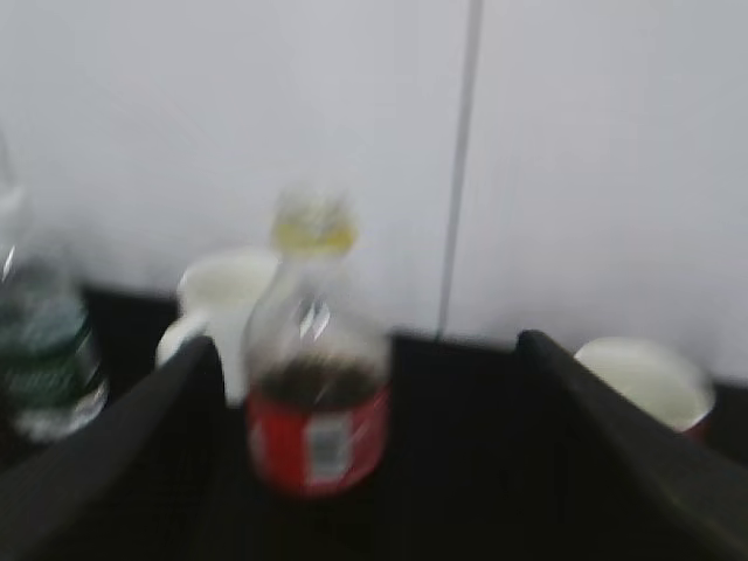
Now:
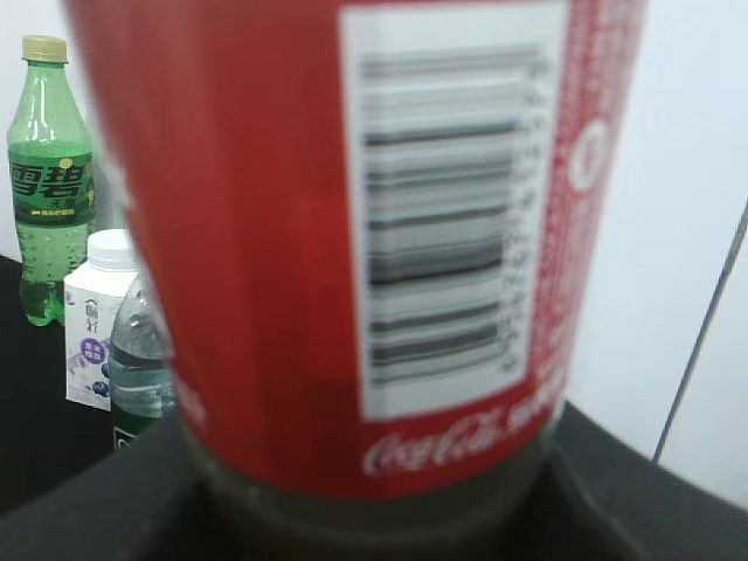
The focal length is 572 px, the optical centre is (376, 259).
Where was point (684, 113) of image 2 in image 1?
out of view
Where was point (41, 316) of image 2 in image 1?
out of view
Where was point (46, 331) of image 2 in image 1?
out of view
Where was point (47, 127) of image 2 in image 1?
out of view
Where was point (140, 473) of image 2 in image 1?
on the gripper
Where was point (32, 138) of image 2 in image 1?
out of view
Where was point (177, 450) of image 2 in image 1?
on the gripper
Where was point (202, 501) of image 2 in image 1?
on the gripper
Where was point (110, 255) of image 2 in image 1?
out of view
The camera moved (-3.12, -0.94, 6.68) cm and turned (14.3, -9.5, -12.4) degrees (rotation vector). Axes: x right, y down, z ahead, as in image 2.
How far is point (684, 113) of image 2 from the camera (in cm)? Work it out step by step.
In image 1: out of view, so can't triangulate
Estimated depth ≈ 37.4 cm
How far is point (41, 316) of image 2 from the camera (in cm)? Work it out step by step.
In image 1: out of view, so can't triangulate
Estimated depth ≈ 51.8 cm
